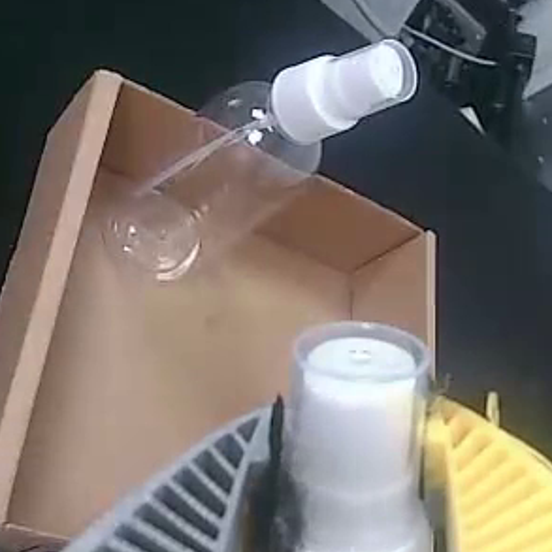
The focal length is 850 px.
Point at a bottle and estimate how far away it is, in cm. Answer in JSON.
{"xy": [176, 219], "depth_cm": 32.2}
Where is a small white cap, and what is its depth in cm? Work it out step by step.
Pixel: (323, 97)
Edges: (333, 56), (356, 122)
Size in the image = sqrt((356 - 333)^2 + (122 - 56)^2) = 70 px
Actual size ≈ 1.9 cm
Depth = focal length * actual size / size in the image = 850 * 1.9 / 70 = 23.1 cm
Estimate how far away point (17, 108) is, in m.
0.326
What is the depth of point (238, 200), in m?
0.293
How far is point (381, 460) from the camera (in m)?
0.118
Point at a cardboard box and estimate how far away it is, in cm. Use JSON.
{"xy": [112, 370], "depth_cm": 31.4}
